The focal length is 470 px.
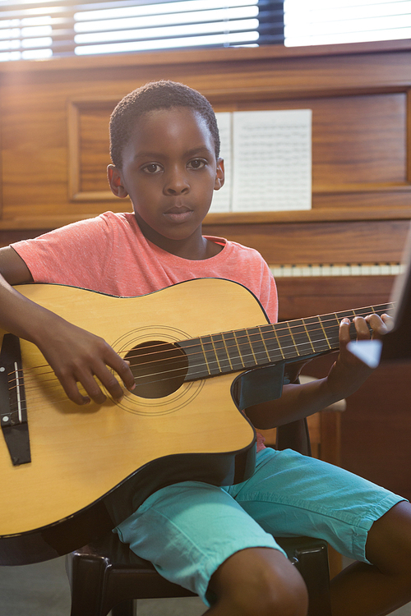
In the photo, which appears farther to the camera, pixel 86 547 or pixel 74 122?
pixel 74 122

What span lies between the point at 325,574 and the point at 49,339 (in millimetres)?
612

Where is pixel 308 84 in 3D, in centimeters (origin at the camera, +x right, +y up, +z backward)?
(44, 95, -200)

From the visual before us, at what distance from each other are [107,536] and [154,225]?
2.17 ft

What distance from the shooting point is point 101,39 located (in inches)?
93.0

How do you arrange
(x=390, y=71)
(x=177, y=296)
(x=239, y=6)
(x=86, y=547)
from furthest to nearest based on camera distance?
1. (x=239, y=6)
2. (x=390, y=71)
3. (x=177, y=296)
4. (x=86, y=547)

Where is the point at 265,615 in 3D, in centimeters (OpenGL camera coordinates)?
(8, -39, -60)

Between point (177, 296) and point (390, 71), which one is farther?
point (390, 71)

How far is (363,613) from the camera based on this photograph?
2.69ft

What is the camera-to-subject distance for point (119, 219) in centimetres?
115

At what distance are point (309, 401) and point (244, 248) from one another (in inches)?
16.9

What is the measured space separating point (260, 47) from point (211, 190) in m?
1.20

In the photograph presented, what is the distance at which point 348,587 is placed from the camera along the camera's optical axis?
2.78 ft

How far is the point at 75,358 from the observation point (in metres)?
0.80

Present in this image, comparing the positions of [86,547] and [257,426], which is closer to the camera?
[86,547]

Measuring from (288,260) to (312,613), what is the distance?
135cm

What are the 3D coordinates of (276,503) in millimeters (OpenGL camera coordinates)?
(133, -366, -890)

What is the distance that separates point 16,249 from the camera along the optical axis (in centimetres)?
96

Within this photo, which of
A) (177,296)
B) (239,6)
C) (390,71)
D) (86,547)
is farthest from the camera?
(239,6)

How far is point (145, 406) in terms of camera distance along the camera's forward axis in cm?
81

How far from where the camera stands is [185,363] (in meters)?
0.88

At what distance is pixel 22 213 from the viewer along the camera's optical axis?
2160 mm

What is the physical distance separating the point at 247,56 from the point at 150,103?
43.3 inches
